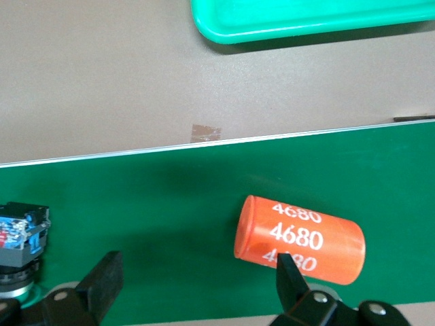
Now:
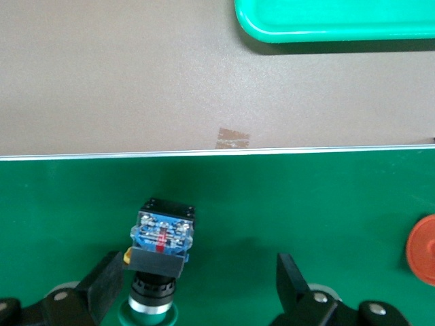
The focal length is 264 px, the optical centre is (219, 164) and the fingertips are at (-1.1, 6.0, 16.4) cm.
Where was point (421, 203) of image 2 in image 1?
[375, 181]
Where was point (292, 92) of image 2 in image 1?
[256, 86]
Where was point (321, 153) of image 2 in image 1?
[279, 139]
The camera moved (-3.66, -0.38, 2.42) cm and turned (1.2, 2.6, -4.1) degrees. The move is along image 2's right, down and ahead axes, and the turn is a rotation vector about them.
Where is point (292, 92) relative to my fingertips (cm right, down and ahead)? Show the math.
In image 1: (256, 86)
Lens distortion: small
With the camera's turn undone = (256, 86) rotated by (-1.2, -2.6, 4.1) degrees = (249, 95)
Shift in x = 249 − 292 = -43 px
Pixels from centre = 249 − 219 = 30 px
Depth = (focal length × move right − pixels from centre × move ahead) ÷ shift = (264 × (-3.66) − 30 × 2.42) ÷ (-43) = (-966.24 − 72.6) ÷ (-43) = -1038.84 ÷ (-43) = 24.2 cm
Right of the camera = (x − centre x) × depth ÷ focal length = (292 − 219) × 24.2 ÷ 264 = 6.7 cm
Down from the camera = (y − centre y) × depth ÷ focal length = (92 − 164) × 24.2 ÷ 264 = -6.6 cm
From the fingertips = (right, down, depth) − fingertips = (6.7, -6.6, 24.2) − (-1.1, 6.0, 16.4) = (7.8, -12.6, 7.8) cm
Between the fingers? no
